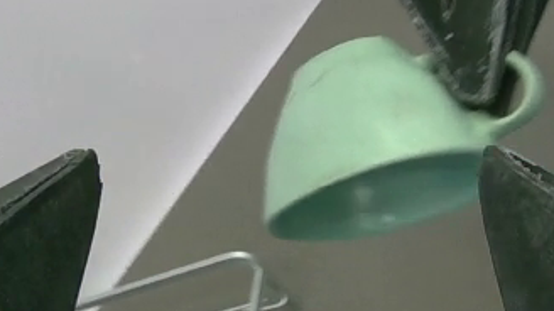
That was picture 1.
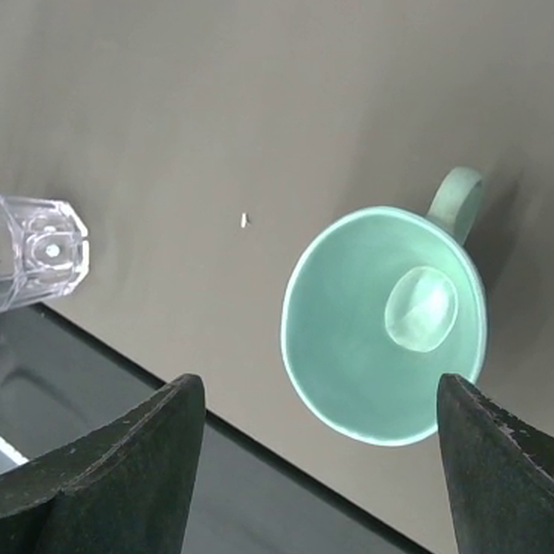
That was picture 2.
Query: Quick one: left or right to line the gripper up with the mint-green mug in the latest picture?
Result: right
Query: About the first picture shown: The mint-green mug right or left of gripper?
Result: right
